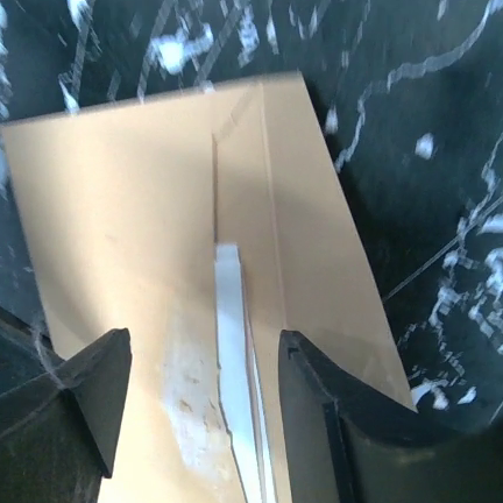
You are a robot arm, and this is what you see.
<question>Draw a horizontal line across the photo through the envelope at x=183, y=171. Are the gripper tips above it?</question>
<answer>no</answer>
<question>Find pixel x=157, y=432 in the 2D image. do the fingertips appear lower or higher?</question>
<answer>higher</answer>
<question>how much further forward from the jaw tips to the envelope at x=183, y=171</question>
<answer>54 mm</answer>
